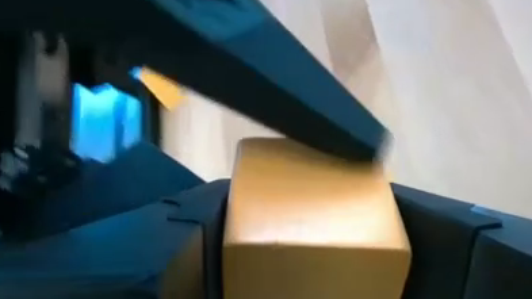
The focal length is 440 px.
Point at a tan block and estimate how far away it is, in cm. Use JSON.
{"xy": [316, 249], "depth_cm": 7.7}
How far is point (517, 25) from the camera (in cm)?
32.4
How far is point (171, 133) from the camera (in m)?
0.540
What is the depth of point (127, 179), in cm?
12.6
